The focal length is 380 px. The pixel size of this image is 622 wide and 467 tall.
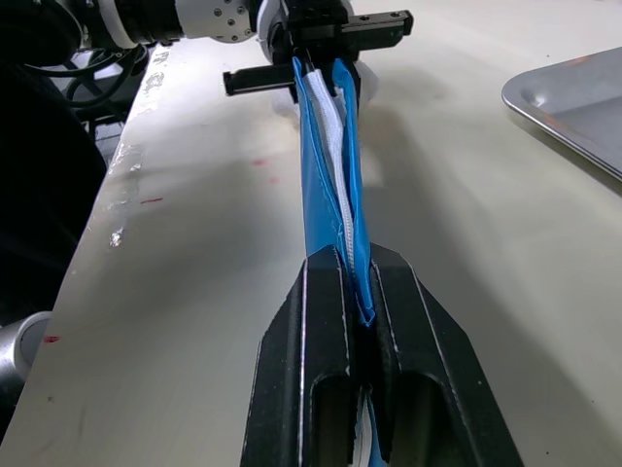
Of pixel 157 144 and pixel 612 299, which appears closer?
pixel 612 299

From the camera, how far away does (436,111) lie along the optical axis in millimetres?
296

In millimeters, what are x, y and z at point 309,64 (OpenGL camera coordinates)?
(0, 87, -200)

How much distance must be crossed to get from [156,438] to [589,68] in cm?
35.2

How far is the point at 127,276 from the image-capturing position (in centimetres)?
21.0

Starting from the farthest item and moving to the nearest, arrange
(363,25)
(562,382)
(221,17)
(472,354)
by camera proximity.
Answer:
(221,17), (363,25), (562,382), (472,354)

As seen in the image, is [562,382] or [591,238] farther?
[591,238]

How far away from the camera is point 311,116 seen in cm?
13.8

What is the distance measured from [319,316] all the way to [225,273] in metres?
0.139

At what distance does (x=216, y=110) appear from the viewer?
37.2 cm

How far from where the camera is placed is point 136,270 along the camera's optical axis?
0.212 metres

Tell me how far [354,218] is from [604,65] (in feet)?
0.981

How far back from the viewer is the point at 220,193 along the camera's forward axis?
0.845ft

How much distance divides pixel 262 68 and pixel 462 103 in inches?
6.41

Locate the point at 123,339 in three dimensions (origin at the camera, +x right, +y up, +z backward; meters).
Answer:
(-0.085, -0.050, -0.177)

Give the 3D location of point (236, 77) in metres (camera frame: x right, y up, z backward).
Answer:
(-0.044, 0.094, -0.234)

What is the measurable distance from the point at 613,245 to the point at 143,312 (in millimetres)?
223

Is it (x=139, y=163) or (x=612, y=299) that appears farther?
(x=139, y=163)

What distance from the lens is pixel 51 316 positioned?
0.197 m

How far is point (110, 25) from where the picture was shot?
28.5 cm

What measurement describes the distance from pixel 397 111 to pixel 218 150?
0.147 meters

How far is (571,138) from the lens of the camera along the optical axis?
0.217m

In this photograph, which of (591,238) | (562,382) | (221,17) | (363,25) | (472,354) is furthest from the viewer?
(221,17)
